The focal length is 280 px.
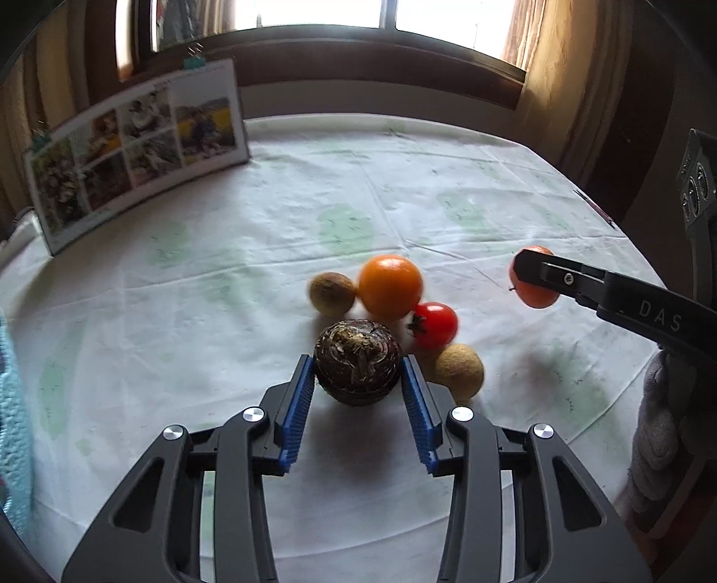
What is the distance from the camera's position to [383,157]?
0.314m

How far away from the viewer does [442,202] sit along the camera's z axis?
0.840 feet

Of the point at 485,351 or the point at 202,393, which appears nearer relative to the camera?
the point at 202,393

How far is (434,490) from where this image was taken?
0.337 feet

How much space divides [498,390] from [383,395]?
0.077 metres

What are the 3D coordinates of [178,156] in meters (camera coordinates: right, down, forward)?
(-0.200, -0.156, 0.235)

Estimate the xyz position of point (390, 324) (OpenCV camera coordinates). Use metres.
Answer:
(0.020, 0.017, 0.160)

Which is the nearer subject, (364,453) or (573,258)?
(364,453)

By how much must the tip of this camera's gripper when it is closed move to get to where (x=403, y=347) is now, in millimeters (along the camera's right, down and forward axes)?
(27, -5, 21)

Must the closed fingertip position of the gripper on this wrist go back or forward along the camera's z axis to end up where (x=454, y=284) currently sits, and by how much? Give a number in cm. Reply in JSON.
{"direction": "forward", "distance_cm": 5.6}

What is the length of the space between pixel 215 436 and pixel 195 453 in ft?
0.034

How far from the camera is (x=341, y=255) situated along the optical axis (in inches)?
7.69

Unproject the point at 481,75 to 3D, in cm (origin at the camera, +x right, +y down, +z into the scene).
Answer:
(37.0, -64.9, 55.9)

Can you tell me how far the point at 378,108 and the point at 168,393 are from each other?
0.733m

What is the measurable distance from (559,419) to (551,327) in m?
0.072

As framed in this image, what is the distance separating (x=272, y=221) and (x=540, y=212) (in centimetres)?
31.2

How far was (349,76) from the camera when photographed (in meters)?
0.528

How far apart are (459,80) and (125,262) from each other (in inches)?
33.85

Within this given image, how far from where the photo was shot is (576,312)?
179mm

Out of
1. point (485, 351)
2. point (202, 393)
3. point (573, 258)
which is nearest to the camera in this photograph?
point (202, 393)

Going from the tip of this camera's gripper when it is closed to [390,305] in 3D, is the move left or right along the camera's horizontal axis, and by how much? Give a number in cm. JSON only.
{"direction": "right", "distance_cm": 1.8}

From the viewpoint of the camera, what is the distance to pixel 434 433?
0.071 metres

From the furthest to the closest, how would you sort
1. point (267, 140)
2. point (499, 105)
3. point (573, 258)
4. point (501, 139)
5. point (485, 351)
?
1. point (499, 105)
2. point (501, 139)
3. point (267, 140)
4. point (573, 258)
5. point (485, 351)

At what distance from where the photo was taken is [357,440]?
4.62 inches

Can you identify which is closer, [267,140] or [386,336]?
[386,336]

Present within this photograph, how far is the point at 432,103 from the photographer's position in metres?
0.607

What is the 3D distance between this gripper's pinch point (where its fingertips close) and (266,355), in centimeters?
4.9
